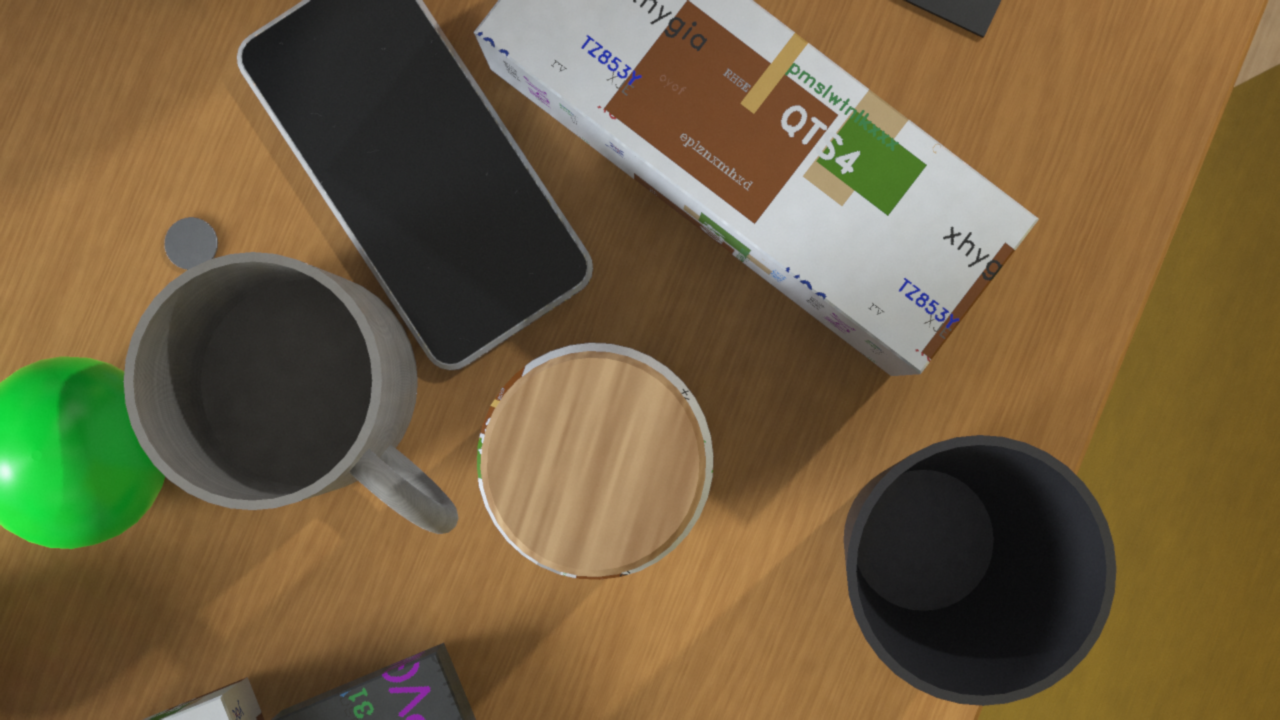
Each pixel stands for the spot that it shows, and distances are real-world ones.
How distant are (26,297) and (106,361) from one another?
3.8cm

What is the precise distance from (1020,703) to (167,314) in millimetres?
871

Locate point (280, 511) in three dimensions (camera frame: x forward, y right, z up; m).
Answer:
(0.632, -0.132, -0.056)

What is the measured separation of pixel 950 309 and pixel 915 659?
0.375 ft

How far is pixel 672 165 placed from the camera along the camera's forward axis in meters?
0.567

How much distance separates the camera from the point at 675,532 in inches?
19.20

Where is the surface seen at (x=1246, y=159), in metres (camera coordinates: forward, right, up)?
(1.258, 0.443, 0.146)

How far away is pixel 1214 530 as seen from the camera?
1.019m

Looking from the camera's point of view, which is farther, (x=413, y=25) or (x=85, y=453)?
(x=413, y=25)

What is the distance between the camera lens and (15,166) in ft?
2.082

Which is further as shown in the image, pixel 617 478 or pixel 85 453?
pixel 85 453

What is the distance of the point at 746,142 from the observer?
56.8 centimetres

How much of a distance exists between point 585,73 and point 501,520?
6.40 inches

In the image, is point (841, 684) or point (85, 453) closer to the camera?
point (85, 453)

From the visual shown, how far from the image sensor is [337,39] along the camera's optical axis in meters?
0.627

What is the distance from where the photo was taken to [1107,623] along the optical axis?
1144 mm

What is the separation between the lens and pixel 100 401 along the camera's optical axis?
0.577 m
